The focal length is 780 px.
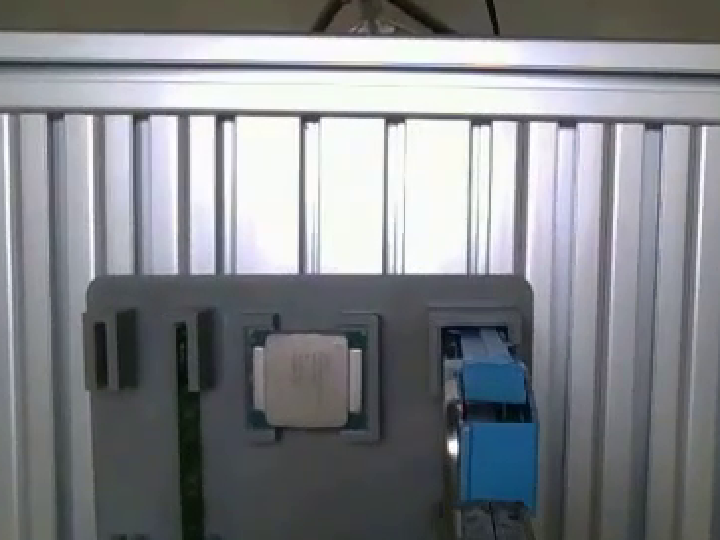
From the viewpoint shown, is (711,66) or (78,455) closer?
(711,66)

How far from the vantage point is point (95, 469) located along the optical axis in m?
0.378

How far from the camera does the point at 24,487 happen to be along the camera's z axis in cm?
39.0

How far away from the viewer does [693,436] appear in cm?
35.5

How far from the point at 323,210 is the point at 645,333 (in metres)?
0.162

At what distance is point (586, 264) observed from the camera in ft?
1.172

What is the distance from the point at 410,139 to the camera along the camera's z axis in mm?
363

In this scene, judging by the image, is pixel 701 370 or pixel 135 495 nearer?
pixel 701 370

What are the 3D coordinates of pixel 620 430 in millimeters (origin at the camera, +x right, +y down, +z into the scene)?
(123, 76, 358)

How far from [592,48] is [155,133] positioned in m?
0.205

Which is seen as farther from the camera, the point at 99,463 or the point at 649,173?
the point at 99,463

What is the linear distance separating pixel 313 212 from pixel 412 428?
110 millimetres

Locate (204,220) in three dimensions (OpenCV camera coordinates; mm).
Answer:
(-71, -23, 373)

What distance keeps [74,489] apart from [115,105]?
0.184 m

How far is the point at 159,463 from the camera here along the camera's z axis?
0.373 meters

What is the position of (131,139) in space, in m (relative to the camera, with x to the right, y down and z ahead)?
(-0.105, -0.060, 0.375)

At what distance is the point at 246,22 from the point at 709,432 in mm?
953

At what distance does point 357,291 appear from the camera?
1.184 feet

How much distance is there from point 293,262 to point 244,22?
0.857 m

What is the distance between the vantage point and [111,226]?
0.378 m

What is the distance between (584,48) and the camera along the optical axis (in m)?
0.352
